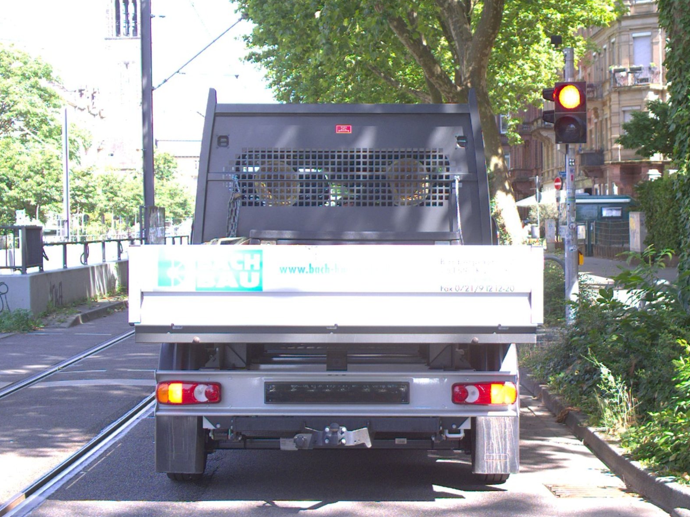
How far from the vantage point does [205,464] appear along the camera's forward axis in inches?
327

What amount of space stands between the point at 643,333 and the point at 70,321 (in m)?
12.5

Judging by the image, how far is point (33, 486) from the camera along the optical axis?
8750 millimetres

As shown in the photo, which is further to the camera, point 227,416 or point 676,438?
point 676,438

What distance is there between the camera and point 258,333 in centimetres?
753

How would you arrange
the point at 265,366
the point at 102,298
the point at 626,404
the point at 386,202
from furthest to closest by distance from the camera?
the point at 102,298 → the point at 626,404 → the point at 386,202 → the point at 265,366

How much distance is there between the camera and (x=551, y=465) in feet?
31.3

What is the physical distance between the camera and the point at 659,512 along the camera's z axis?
7948 millimetres

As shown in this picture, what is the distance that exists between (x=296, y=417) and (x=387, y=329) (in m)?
0.83

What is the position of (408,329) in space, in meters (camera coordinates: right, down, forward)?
(0.32, 0.35, 7.49)

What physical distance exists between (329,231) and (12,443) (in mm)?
2682

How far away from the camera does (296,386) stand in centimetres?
789

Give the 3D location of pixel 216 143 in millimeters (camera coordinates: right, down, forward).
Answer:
(-847, -751, 9894)

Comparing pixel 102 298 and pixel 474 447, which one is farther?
pixel 102 298

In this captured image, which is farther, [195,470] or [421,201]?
[421,201]

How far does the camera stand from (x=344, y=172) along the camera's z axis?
9917mm

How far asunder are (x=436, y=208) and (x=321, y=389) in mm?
2318

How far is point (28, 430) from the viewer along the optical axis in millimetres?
11034

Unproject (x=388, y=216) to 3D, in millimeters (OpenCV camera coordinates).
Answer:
(288, -276, 9937)

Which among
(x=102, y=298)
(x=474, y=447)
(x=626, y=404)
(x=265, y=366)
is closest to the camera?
(x=474, y=447)

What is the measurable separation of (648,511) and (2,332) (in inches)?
565

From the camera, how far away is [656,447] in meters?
9.37

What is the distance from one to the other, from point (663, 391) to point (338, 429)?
11.4 ft
